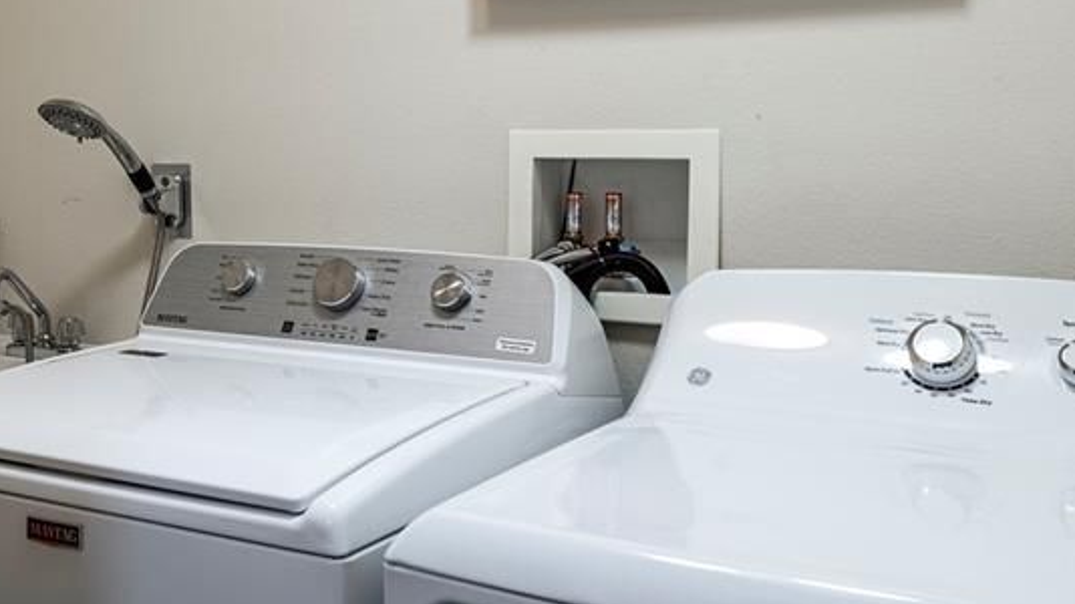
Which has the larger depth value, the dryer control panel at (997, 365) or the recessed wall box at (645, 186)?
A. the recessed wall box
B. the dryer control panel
A
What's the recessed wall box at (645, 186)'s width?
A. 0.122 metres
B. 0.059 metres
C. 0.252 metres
C
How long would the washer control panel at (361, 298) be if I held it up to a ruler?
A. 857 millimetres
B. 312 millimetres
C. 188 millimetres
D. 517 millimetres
D
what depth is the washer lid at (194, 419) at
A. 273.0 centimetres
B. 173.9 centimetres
B
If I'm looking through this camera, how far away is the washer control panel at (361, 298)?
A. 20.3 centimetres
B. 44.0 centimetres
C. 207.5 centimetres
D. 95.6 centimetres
C
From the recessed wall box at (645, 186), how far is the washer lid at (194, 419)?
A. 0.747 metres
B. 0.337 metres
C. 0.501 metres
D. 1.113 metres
A
